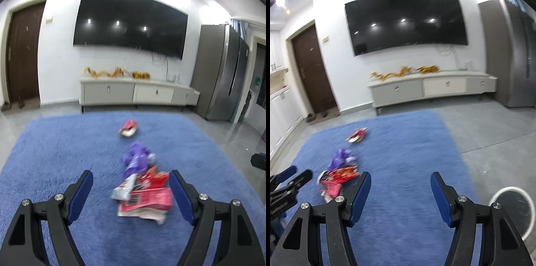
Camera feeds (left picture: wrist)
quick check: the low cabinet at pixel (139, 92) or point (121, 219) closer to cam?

point (121, 219)

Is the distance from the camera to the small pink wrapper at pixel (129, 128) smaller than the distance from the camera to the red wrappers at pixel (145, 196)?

No.

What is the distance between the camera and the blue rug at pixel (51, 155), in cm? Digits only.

22.9

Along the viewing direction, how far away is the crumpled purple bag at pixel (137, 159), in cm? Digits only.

20.5

